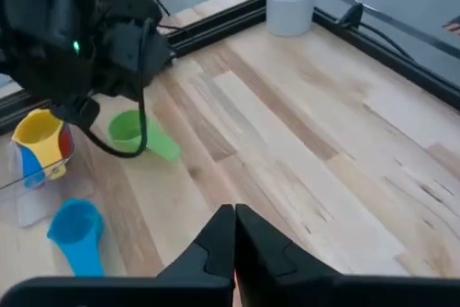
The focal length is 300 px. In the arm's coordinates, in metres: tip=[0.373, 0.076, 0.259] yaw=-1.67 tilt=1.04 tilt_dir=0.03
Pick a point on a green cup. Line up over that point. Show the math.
Green cup: pixel (132, 130)
Where the gripper would land: below the image
Gap right in the image ≈ -0.186 m
Gap up in the image ≈ 0.306 m
Image right, in the arm's axes = (cos(yaw), sin(yaw)) = (cos(-1.67), sin(-1.67)) = (-0.099, -0.995)
Image up, in the arm's axes = (-sin(yaw), cos(yaw)) = (0.995, -0.099)
Move = gap right × image right + gap up × image up = -0.186 × (-0.099, -0.995) + 0.306 × (0.995, -0.099) = (0.323, 0.155) m
Goal = tip + move = (0.373, 0.076) + (0.323, 0.155) = (0.696, 0.231) m
Length of the move = √(0.323² + 0.155²) = 0.358 m
Lined up already (within 0.02 m)? 0.358 ≥ 0.02, so no
